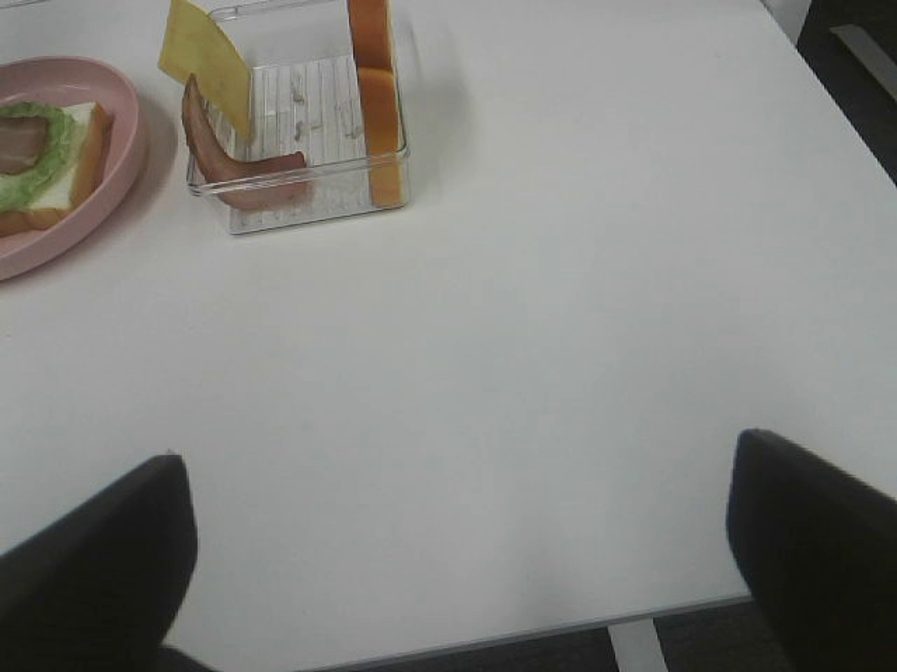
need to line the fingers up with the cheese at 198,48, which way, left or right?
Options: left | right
left
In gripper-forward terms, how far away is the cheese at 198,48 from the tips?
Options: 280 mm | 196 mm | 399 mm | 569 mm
399 mm
